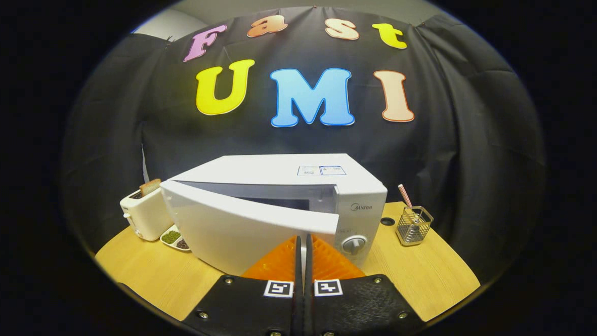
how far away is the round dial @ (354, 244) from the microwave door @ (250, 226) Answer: 17.1 centimetres
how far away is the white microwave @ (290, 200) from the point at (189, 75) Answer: 95.9 centimetres
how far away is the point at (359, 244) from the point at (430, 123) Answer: 72.8 centimetres
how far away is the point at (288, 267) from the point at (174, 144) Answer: 92.0 centimetres
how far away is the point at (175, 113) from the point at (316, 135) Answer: 76.0 centimetres
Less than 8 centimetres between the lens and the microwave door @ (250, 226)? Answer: no
